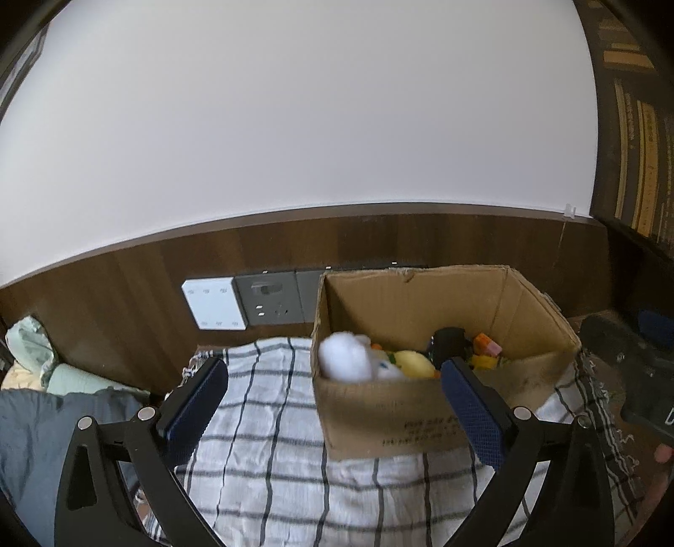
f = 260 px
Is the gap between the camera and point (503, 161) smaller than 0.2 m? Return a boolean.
False
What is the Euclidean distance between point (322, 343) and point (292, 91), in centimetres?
29.2
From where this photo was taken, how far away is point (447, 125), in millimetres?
266
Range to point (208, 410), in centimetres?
8.1
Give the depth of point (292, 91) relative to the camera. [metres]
0.251
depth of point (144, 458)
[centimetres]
4.0
